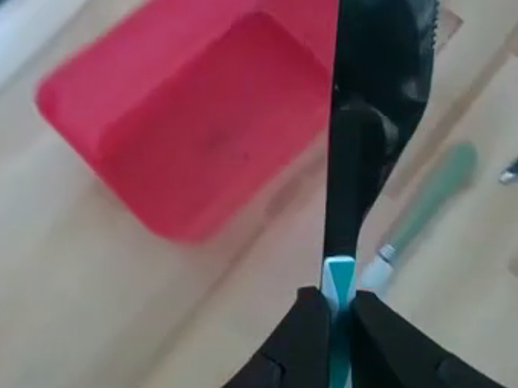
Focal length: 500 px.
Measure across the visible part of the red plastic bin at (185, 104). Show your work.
Actual size ≈ 13.5 cm
Edges: (145, 5), (289, 161)
Apparent size = √((289 - 145)² + (161 - 5)²) = 212 px
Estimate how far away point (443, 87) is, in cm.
36.8
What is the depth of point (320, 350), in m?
0.075
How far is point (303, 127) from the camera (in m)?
0.354
